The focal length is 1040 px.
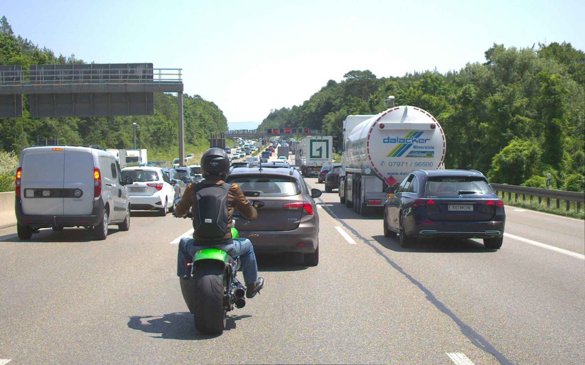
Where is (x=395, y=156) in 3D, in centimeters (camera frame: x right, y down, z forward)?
(309, -65, 3074)

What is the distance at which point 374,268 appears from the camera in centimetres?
1548

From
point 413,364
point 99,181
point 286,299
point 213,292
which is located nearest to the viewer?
point 413,364

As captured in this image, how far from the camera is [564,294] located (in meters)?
12.6

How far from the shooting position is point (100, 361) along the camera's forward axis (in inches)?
315

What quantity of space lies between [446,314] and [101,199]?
36.7ft

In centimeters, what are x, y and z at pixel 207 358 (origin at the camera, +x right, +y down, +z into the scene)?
(-66, 142, 827)

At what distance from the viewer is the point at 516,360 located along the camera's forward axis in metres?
8.24

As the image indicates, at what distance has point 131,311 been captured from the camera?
10.8 meters

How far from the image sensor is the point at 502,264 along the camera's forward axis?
53.8 ft

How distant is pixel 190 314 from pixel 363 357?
155cm

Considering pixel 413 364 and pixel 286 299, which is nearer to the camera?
pixel 413 364

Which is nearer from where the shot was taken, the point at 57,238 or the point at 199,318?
the point at 199,318

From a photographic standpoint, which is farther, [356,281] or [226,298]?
[356,281]

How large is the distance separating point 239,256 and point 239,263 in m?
0.15

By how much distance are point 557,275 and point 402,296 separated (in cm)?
363

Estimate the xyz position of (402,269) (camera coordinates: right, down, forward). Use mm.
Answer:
(1669, 1332, 15510)

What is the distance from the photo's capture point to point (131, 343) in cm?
890

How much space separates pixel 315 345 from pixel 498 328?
2.01 m

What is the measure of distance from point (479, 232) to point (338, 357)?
10.4m

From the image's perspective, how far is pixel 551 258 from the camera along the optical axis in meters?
17.6

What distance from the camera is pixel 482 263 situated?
649 inches

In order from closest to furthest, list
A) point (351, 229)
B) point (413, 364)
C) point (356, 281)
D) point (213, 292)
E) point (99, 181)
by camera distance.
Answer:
point (413, 364), point (213, 292), point (356, 281), point (99, 181), point (351, 229)
